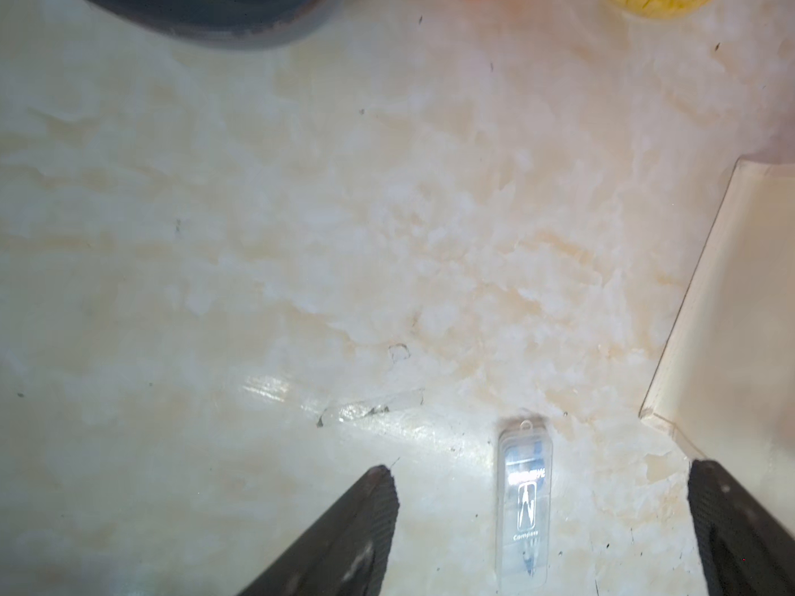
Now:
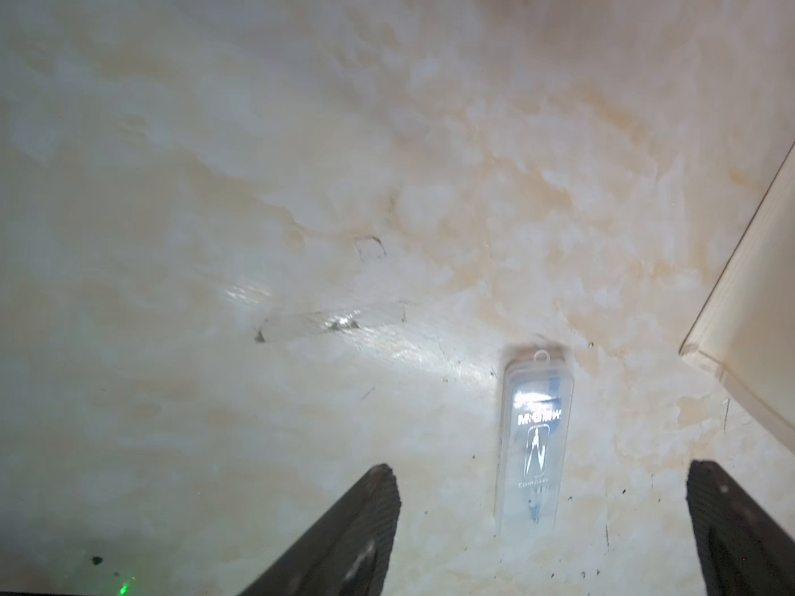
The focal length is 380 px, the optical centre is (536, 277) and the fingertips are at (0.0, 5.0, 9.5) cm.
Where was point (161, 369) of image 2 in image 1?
[251, 451]
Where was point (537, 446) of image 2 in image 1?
[527, 502]
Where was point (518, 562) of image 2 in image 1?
out of view
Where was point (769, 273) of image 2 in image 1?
[698, 348]
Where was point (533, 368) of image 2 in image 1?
[520, 435]
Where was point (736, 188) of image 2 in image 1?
[663, 286]
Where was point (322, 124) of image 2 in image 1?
[371, 274]
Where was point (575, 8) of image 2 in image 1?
[533, 187]
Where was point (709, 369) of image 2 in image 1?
[664, 428]
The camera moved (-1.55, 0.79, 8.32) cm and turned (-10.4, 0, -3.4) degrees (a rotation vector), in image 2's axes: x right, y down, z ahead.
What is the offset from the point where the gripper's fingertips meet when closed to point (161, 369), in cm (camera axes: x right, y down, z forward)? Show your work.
In image 1: (251, 451)
Lens distortion: small
Without the rotation = (251, 451) rotated by (10.4, 0, 3.4) degrees = (260, 357)
Parallax in x = 260 − 161 = 99 px
Pixels from centre = 260 − 536 = -276 px
Depth = (focal length × move right − pixels from centre × move ahead) / parallax = (380 × (-1.55) − (-276) × 8.32) / 99 = (-589 − (-2296.32)) / 99 = 1707.32 / 99 = 17.2 cm
Right of the camera ≈ -17.1 cm
Down from the camera ≈ 3.9 cm
Offset = (right, down, depth) − fingertips = (-17.1, 3.9, 17.2) − (0.0, 5.0, 9.5) = (-17.1, -1.1, 7.7) cm
Between the fingers? no
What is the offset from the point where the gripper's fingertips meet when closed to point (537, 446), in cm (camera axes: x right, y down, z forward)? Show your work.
In image 1: (527, 502)
Lens distortion: small, but non-square pixels can throw off triangulation
Estimated depth ≈ 24.0 cm
Right of the camera ≈ 0.1 cm
Down from the camera ≈ 10.0 cm
Offset = (right, down, depth) − fingertips = (0.1, 10.0, 24.0) − (0.0, 5.0, 9.5) = (0.1, 5.0, 14.5) cm
Between the fingers? no
